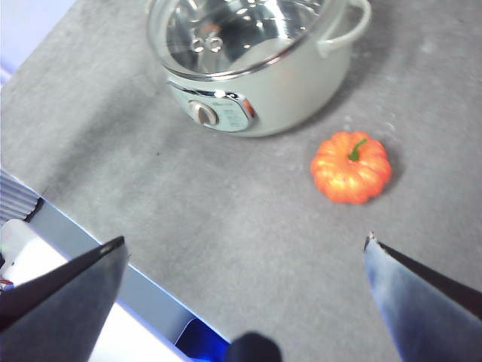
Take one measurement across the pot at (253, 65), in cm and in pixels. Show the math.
Real size ≈ 22.0 cm
Edges: (164, 68), (347, 68)
Size in pixels = 347 - 164 = 183 px
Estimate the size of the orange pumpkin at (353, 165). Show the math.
Real size ≈ 7.9 cm
Edges: (314, 179), (386, 155)
Size in pixels = sqrt((386 - 314)^2 + (179 - 155)^2) = 76 px
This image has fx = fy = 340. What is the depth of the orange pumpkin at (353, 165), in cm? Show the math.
Distance from the camera = focal length * real size / size in pixels = 340 * 7.9 / 76 = 35.3 cm
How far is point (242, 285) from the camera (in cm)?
39.7
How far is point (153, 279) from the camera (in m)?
0.436
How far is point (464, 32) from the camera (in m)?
0.444
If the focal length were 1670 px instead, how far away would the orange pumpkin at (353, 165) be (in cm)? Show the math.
Distance from the camera = focal length * real size / size in pixels = 1670 * 7.9 / 76 = 173.6 cm
